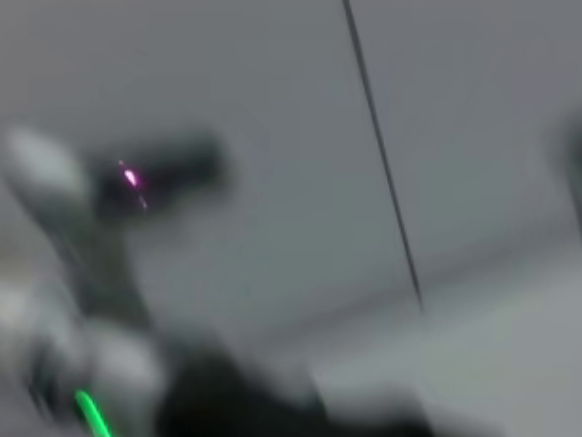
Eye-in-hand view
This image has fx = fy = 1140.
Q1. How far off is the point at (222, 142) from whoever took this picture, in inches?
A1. Depth: 33.0 inches.

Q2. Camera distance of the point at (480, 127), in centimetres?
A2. Estimated at 87.8 centimetres.

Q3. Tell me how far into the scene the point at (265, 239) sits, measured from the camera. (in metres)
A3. About 0.871 metres from the camera.

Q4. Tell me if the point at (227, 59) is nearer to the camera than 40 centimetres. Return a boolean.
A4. false

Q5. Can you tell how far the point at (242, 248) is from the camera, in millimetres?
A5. Depth: 869 millimetres.

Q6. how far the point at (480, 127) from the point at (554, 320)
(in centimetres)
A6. Around 22.2 centimetres, point to point.

